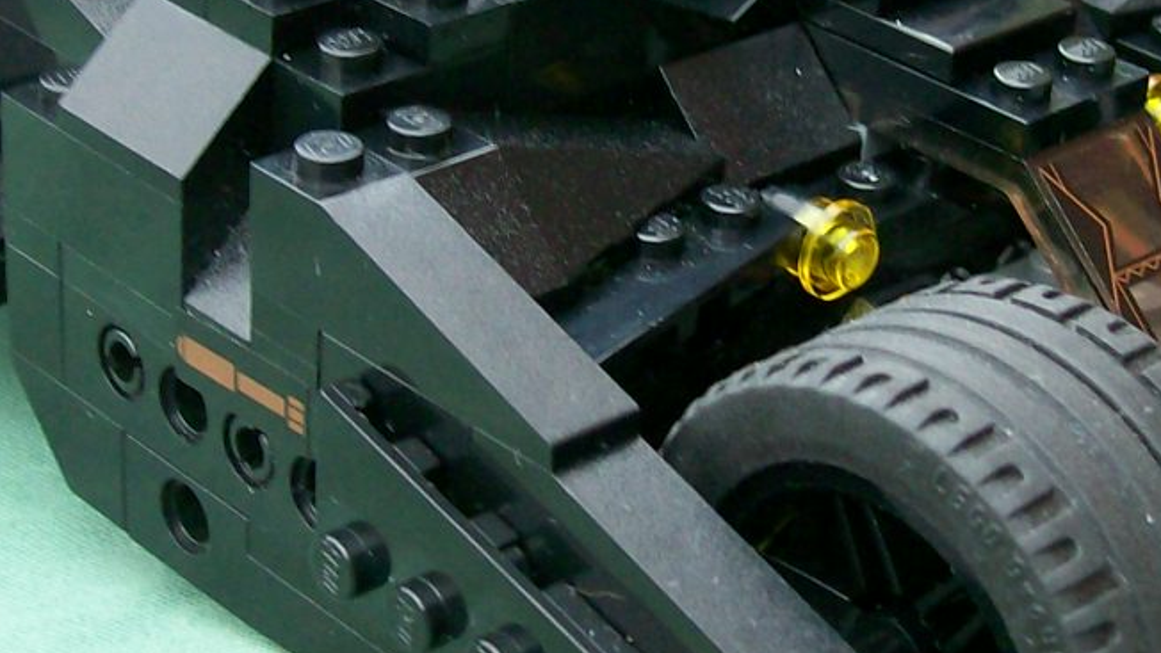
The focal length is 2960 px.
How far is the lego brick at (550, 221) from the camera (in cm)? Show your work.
Edges: (511, 276), (693, 137)
Physical span ≈ 1.7 cm
Span in the image = √((693 - 511)² + (276 - 137)²) = 229 px
Distance = focal length · physical span / span in the image = 2960 · 1.7 / 229 = 22.0 cm
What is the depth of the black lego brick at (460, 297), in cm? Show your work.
Edges: (360, 185), (597, 432)
Physical span ≈ 2.4 cm
Span in the image = √((597 - 360)² + (432 - 185)²) = 342 px
Distance = focal length · physical span / span in the image = 2960 · 2.4 / 342 = 20.8 cm
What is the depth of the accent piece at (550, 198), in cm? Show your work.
Edges: (511, 277), (693, 137)
Physical span ≈ 1.7 cm
Span in the image = √((693 - 511)² + (277 - 137)²) = 230 px
Distance = focal length · physical span / span in the image = 2960 · 1.7 / 230 = 21.9 cm
